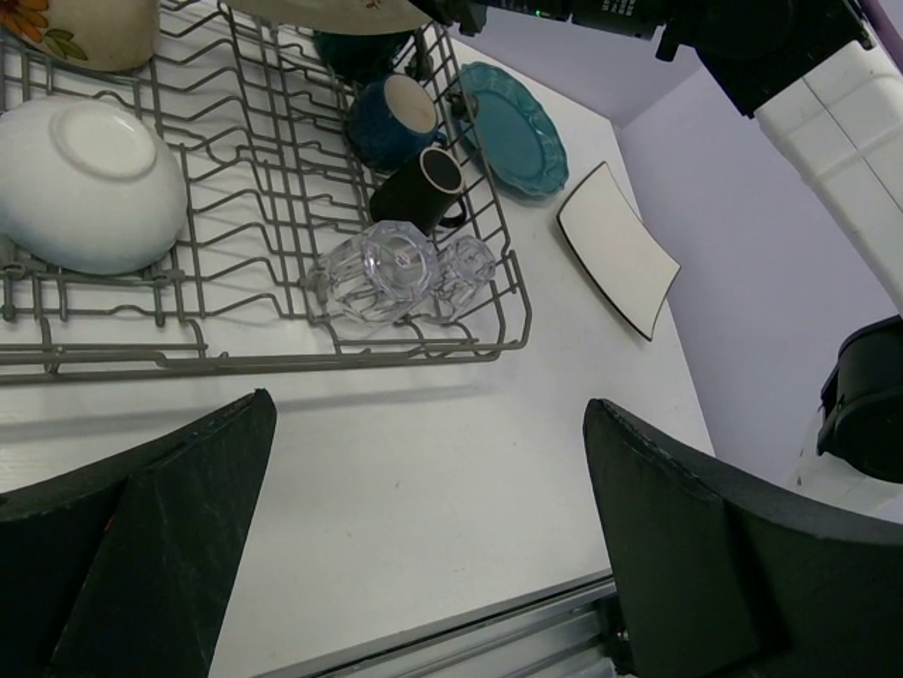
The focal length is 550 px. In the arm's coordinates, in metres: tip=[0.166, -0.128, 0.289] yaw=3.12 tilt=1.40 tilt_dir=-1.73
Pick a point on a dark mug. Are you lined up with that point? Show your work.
Dark mug: pixel (418, 194)
Spot straight below the gripper: (162, 527)
Offset right in the picture ≈ 0.130 m
Offset up in the picture ≈ 0.293 m
Picture right, in the arm's axes = (cos(yaw), sin(yaw)) = (cos(3.12), sin(3.12)) = (-1.000, 0.022)
Picture up, in the arm's axes = (-sin(yaw), cos(yaw)) = (-0.022, -1.000)
Move = offset right × picture right + offset up × picture up = 0.130 × (-1.000, 0.022) + 0.293 × (-0.022, -1.000) = (-0.136, -0.290) m
New position = tip + move = (0.166, -0.128) + (-0.136, -0.290) = (0.030, -0.418) m
Distance to move = √((-0.136)² + (-0.290)²) = 0.320 m
Lined up (within 0.02 m)? 0.320 ≥ 0.02, so no
